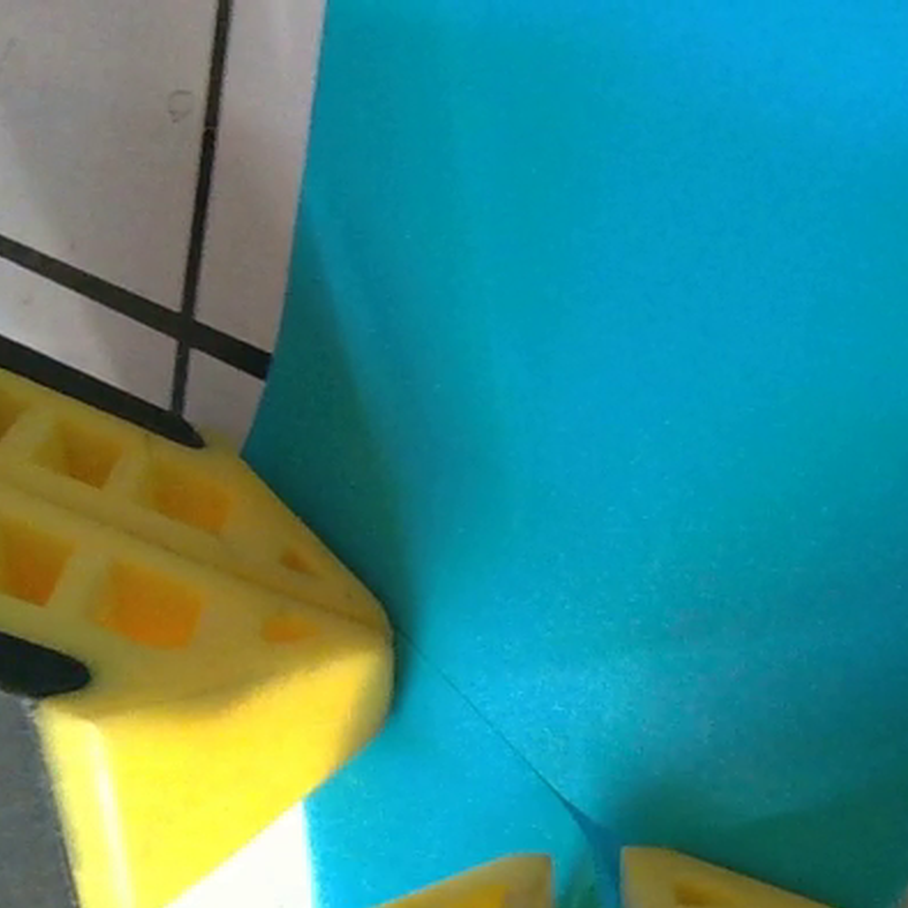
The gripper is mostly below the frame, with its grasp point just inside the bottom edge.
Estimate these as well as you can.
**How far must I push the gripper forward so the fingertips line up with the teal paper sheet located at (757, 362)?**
1.2 cm

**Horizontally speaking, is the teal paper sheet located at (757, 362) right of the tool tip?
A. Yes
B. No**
A.

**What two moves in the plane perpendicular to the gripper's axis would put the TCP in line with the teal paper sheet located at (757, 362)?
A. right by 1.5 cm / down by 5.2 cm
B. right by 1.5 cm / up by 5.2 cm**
B.

